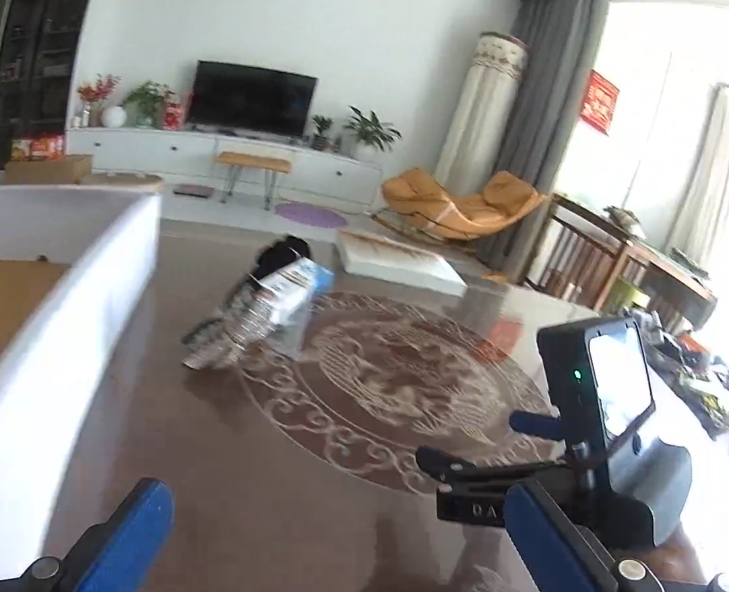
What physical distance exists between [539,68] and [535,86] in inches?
6.23

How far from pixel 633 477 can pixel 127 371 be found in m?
0.36

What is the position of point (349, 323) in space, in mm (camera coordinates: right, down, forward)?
(-17, 32, 473)

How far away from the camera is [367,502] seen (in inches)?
9.99

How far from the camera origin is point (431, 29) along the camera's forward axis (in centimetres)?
263.9

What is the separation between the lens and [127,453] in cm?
22.4

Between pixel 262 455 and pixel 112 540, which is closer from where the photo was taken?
pixel 112 540

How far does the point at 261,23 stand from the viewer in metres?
2.41

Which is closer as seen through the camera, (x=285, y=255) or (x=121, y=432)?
(x=121, y=432)

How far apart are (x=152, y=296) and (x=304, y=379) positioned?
0.661ft

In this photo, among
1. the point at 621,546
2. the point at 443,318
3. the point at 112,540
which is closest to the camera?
the point at 112,540

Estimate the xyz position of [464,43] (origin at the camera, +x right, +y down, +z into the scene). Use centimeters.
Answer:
(80.8, -204.6, 272.1)

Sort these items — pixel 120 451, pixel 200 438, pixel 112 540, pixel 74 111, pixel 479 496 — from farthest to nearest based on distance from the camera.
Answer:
pixel 74 111 > pixel 200 438 > pixel 120 451 > pixel 479 496 > pixel 112 540

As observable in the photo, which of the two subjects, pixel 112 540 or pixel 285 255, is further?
pixel 285 255

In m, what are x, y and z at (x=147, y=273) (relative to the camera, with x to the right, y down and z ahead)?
(-0.247, -0.033, 0.421)

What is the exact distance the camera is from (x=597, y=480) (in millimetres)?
152

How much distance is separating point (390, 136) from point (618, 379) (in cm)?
301.3

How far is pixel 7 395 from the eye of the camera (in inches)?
4.87

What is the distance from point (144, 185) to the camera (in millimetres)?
2282

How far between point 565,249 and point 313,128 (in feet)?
6.36

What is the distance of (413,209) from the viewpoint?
7.281 feet

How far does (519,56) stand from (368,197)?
1.62 metres

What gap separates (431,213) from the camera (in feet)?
7.04
